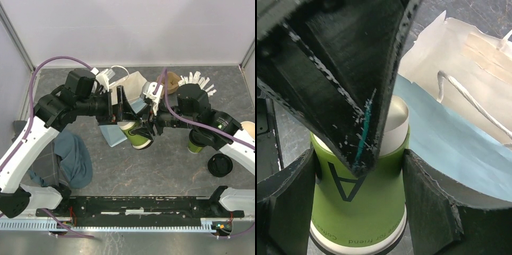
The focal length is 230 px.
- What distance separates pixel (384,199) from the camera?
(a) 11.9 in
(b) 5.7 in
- b
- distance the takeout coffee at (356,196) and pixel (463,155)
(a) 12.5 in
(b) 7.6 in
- b
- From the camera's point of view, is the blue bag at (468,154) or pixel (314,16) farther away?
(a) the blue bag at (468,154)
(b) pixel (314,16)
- a
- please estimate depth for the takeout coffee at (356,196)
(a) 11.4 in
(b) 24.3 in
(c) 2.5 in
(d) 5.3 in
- d
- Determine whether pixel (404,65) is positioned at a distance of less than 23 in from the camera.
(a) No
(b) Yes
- b
